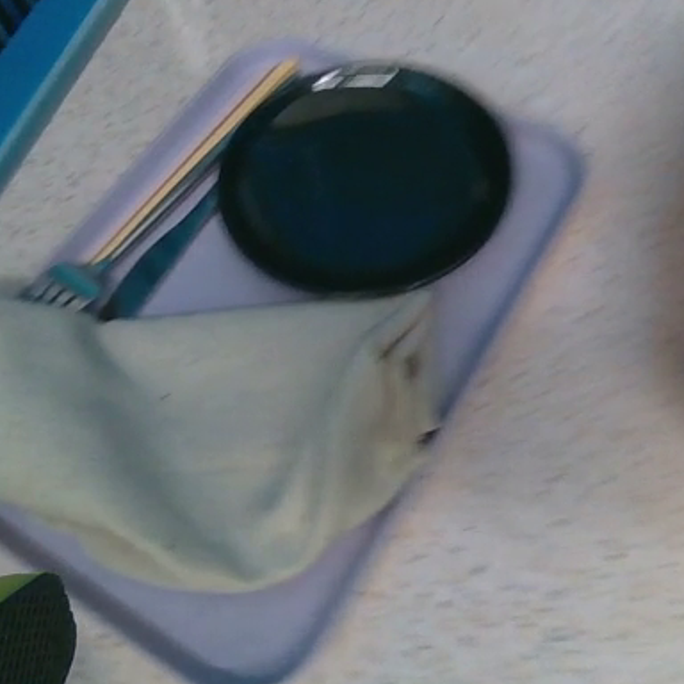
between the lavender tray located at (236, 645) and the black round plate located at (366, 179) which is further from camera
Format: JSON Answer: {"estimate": "black round plate"}
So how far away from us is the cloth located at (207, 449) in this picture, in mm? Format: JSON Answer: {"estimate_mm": 286}
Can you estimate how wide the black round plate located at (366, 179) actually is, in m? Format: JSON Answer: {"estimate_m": 0.145}
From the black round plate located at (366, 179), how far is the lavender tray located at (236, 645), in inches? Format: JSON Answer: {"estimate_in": 8.8}
